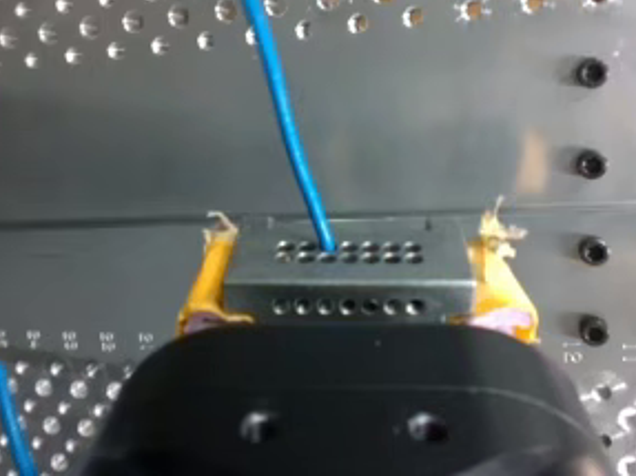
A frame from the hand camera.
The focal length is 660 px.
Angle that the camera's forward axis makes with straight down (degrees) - 24°
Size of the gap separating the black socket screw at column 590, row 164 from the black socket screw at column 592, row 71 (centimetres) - 2.1 centimetres
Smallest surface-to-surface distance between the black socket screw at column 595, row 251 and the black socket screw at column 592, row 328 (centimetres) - 2.0 centimetres
